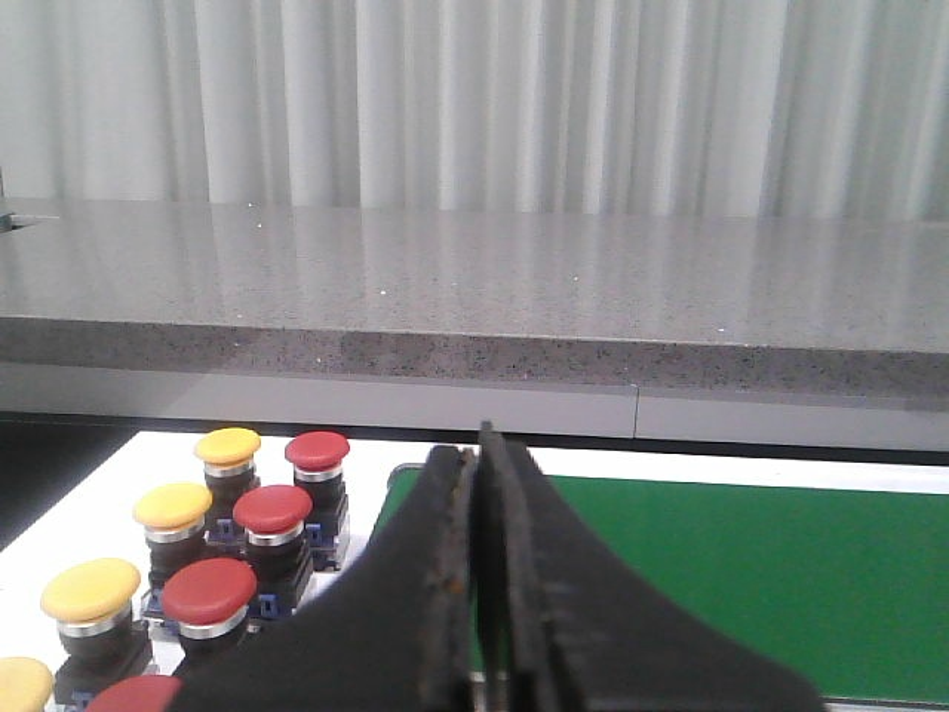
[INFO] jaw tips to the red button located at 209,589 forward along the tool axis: 0.16 metres.
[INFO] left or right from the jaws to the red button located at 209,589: Left.
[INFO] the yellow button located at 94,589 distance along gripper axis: 0.16 metres.
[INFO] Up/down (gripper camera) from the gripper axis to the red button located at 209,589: Down.
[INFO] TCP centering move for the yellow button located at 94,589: 0.16 metres left; 0.14 metres down.
